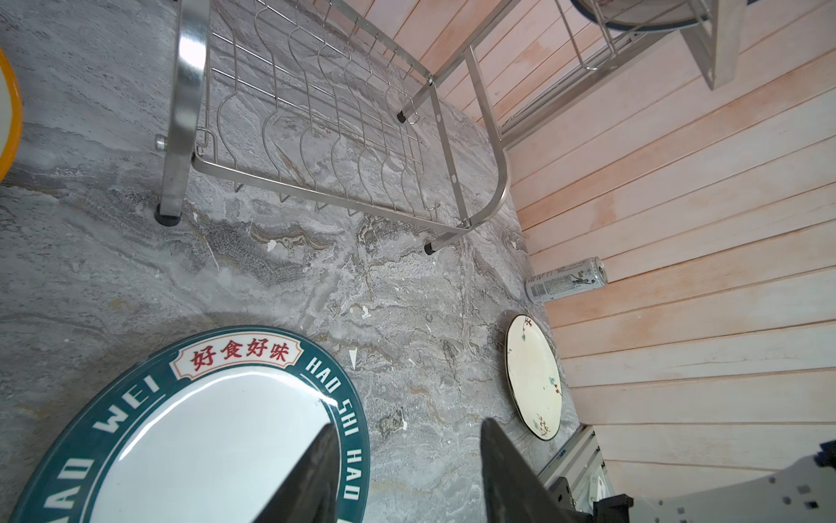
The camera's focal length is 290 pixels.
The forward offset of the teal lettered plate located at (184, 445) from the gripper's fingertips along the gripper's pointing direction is 7 cm.
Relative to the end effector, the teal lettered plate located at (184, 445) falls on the left.
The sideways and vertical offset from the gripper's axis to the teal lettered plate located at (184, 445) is 15 cm left and 10 cm down.
